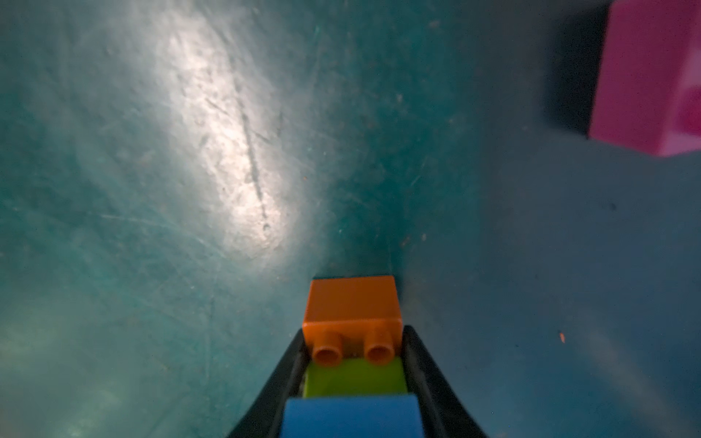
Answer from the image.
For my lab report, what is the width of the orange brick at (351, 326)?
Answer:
1.2 inches
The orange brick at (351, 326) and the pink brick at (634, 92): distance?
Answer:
3.6 inches
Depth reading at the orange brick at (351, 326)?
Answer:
3.1 inches
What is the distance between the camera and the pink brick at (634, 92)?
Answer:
2.2 inches
